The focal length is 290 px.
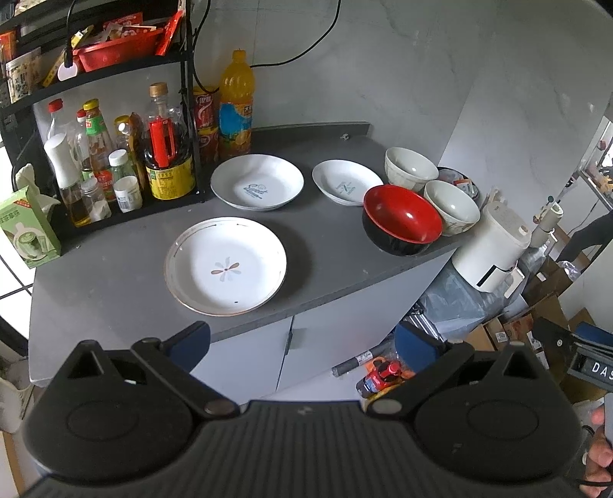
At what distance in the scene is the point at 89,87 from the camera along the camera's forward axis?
40.7 centimetres

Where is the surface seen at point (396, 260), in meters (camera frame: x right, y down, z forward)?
(0.186, 0.013, 0.551)

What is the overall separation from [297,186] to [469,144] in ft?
3.156

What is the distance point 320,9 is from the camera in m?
0.519

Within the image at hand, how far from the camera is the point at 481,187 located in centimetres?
108.4

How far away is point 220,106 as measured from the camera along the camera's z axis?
57.9 centimetres

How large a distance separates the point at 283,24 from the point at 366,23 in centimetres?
25.1

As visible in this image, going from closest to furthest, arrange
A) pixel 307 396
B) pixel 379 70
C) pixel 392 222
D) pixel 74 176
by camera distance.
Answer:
pixel 74 176 → pixel 392 222 → pixel 379 70 → pixel 307 396

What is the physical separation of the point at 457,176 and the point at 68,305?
132.6 centimetres

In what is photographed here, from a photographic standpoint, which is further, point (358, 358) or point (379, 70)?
point (358, 358)

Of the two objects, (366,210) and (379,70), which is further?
(379,70)

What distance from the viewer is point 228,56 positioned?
0.538 m

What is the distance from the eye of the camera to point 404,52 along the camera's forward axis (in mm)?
710

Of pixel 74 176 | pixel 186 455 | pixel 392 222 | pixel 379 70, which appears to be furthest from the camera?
pixel 379 70

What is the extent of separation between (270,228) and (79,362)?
19.56 inches

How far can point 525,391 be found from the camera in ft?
0.171

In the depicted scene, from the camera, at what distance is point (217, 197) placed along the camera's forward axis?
59.6 centimetres

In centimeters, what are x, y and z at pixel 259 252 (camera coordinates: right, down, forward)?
(-7.7, -0.3, 49.6)

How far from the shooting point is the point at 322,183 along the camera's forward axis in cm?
65.4

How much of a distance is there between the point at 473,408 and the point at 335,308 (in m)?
0.518

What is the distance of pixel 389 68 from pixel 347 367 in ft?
3.721

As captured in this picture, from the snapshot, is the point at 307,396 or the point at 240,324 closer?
the point at 240,324

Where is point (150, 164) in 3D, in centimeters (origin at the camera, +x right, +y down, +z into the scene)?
(-29.3, -17.3, 47.5)
